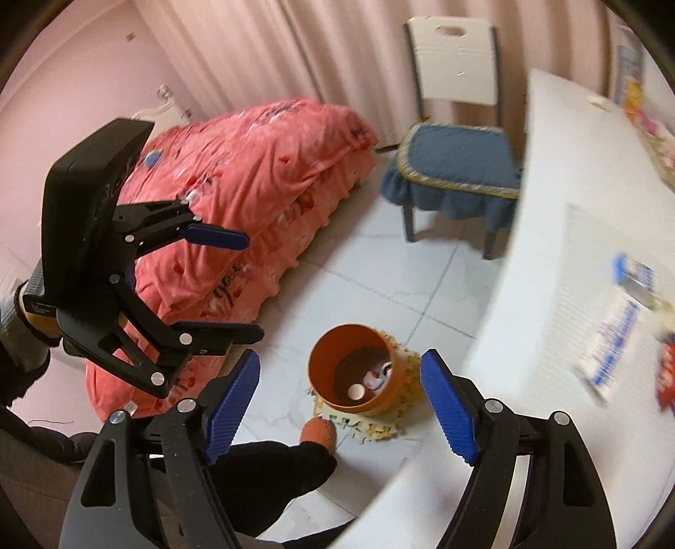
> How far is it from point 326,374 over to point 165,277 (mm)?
It's about 596 mm.
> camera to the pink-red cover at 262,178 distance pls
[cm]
It's roughly 85.2 cm from the lens.
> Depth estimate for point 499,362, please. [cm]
I'd estimate 18.5 cm.
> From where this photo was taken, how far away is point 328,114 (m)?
Looks like 0.959 m.
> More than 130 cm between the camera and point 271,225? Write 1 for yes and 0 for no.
0
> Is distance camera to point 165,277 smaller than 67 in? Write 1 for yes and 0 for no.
1
